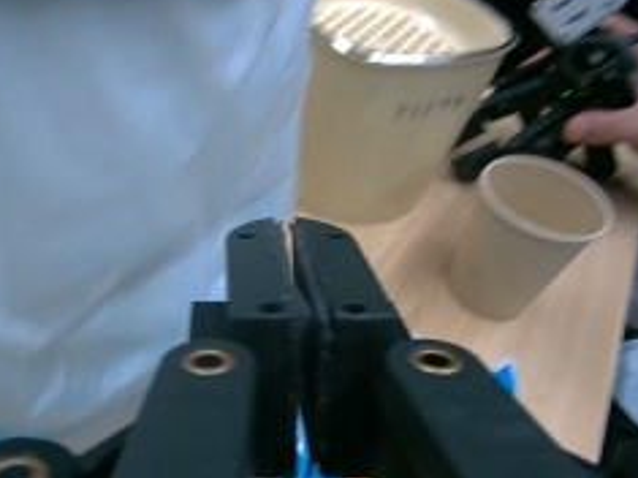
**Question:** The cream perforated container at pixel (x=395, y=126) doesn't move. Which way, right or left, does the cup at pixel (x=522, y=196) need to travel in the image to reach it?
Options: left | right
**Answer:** left

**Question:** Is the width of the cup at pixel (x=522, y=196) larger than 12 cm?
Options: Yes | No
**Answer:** No

